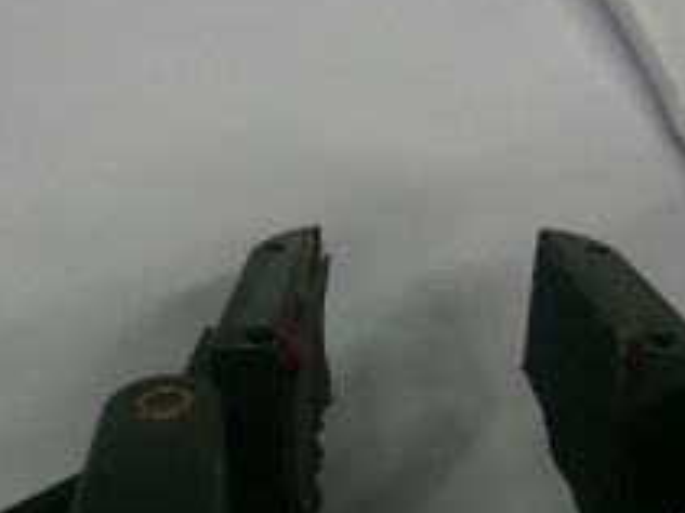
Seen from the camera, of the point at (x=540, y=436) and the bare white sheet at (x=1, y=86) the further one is the bare white sheet at (x=1, y=86).
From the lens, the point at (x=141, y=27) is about 15 cm away.
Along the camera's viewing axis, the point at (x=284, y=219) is 13 cm out.
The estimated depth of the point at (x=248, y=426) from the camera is 8 cm.
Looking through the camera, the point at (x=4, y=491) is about 11 cm away.
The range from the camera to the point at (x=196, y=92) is 14 cm.
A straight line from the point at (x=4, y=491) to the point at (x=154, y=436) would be 6 cm long.
